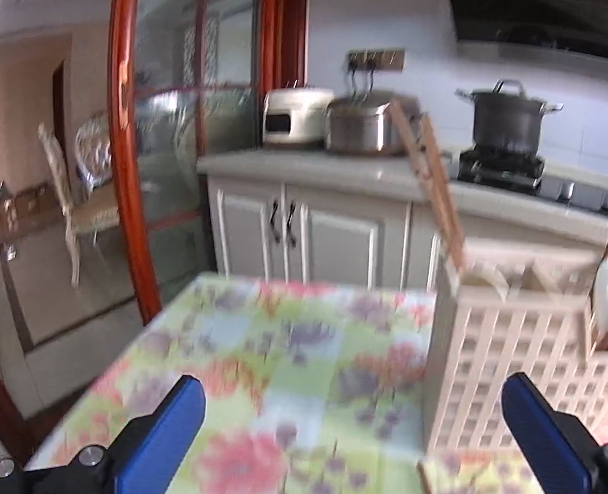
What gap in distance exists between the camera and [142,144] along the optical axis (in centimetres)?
120.2

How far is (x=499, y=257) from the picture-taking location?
9.52 inches

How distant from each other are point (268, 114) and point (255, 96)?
393mm

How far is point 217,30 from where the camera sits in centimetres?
129.5

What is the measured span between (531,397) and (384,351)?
0.294m

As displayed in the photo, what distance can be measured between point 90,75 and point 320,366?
4858 mm

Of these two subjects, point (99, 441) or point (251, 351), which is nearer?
point (99, 441)

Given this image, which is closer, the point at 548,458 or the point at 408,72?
the point at 548,458

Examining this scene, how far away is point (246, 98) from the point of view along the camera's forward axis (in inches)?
60.48

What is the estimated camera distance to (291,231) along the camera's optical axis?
1.055 metres

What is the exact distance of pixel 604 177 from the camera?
86.2 cm

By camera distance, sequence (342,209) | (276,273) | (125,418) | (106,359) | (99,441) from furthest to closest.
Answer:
(106,359), (276,273), (342,209), (125,418), (99,441)

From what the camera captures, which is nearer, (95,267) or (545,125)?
(545,125)

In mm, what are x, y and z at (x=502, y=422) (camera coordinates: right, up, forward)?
(136, -122, 205)

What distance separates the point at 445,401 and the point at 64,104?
5.455m

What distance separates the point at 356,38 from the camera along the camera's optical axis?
1325 mm

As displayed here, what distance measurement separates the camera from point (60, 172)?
6.510 feet

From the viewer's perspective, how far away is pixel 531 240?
2.024 feet

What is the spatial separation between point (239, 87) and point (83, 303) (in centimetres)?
157.7

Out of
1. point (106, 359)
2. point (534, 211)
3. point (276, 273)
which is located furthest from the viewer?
point (106, 359)

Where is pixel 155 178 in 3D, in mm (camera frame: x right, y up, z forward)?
(-567, 263, 1291)

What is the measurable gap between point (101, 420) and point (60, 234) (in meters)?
3.953

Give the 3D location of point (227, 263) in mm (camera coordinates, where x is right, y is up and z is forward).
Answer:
(-282, -59, 1322)
